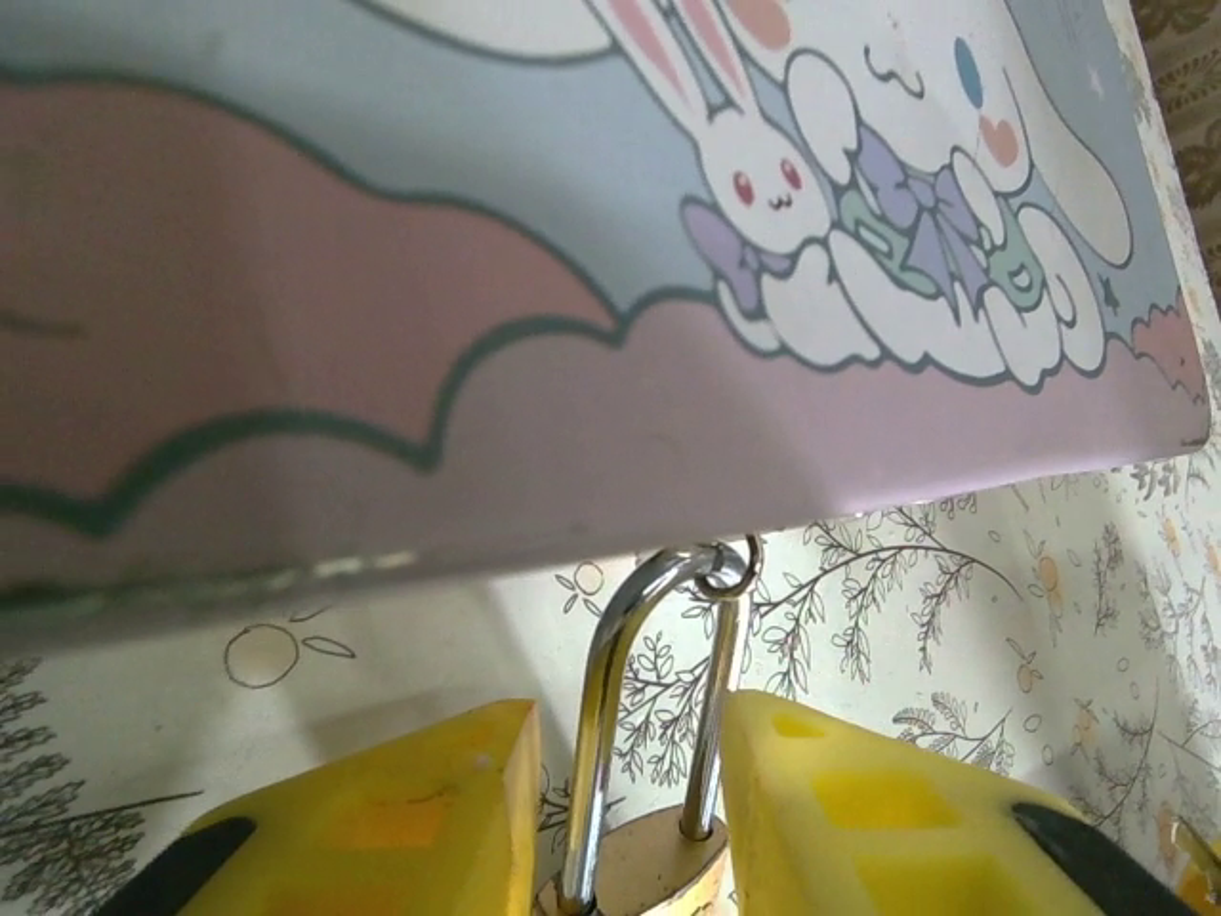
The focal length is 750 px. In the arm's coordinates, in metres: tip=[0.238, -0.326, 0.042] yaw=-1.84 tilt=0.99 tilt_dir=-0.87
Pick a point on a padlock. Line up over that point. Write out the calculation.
Padlock: at (659, 867)
Going straight down, the gripper lands at: (521, 727)
Offset right in the picture ≈ 0.016 m
Offset up in the picture ≈ -0.020 m
Picture right, in the arm's axes = (cos(yaw), sin(yaw)) = (cos(-1.84), sin(-1.84)) = (-0.266, -0.964)
Picture up, in the arm's axes = (-sin(yaw), cos(yaw)) = (0.964, -0.266)
Move = offset right × picture right + offset up × picture up = 0.016 × (-0.266, -0.964) + (-0.020) × (0.964, -0.266) = (-0.024, -0.010) m
Target = tip + move = (0.238, -0.326) + (-0.024, -0.010) = (0.214, -0.336) m
Distance to move = √((-0.024)² + (-0.010)²) = 0.026 m
Lined up already (within 0.02 m)? 0.026 ≥ 0.02, so no
